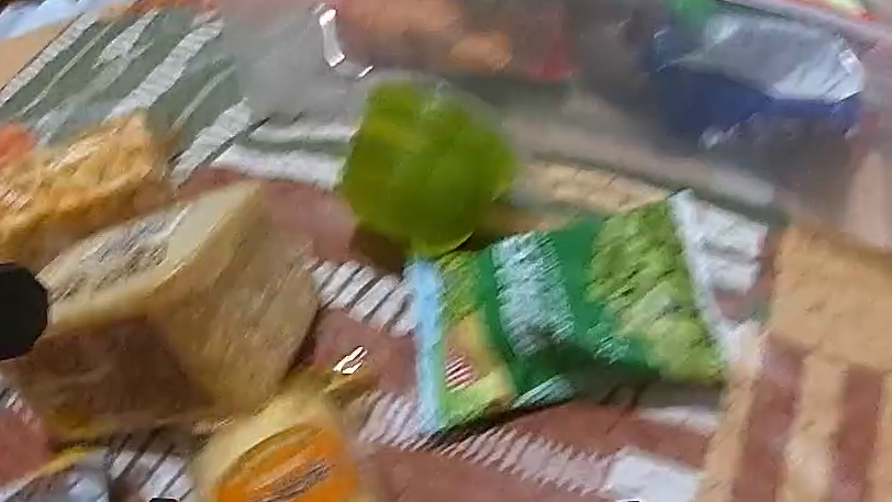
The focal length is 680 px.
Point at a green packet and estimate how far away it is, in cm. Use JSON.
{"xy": [542, 318], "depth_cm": 15.2}
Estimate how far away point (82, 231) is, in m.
0.215
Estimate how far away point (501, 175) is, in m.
0.186
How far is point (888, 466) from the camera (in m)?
0.130
